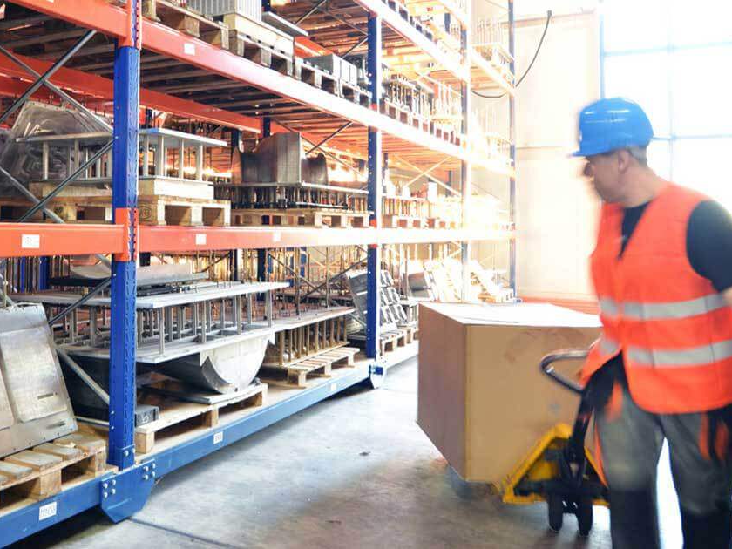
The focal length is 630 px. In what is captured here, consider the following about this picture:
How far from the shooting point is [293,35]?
7.68 metres

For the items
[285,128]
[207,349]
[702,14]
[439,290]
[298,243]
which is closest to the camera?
[207,349]

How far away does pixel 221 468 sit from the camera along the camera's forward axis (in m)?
5.27

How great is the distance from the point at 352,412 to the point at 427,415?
7.08 ft

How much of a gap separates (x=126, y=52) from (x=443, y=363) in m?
2.95

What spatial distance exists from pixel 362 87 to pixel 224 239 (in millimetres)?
3522

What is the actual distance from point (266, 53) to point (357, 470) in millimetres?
3698

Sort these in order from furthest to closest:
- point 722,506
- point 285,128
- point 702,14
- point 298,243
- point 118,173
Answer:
point 702,14 > point 285,128 > point 298,243 > point 118,173 > point 722,506

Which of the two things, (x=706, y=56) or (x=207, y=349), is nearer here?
(x=207, y=349)

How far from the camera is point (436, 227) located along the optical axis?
10295 millimetres

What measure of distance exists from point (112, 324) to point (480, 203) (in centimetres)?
1006

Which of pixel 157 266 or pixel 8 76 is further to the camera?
pixel 8 76

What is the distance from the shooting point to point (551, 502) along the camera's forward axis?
3.86m

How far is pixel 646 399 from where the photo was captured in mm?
2277

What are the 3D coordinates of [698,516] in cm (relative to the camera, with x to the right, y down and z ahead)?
(120, 87, 222)

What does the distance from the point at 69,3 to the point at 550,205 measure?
50.8ft

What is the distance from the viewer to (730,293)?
2.06 m

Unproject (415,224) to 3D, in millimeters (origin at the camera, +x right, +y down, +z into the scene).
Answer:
(742, -750, 9473)

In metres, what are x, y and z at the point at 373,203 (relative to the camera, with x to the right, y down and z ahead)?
(0.10, -0.89, 7.94)

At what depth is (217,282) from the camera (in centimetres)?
620

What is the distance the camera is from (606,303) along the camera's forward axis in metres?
2.54

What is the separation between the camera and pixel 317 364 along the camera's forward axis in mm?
6762

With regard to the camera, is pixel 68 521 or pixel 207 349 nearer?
pixel 68 521
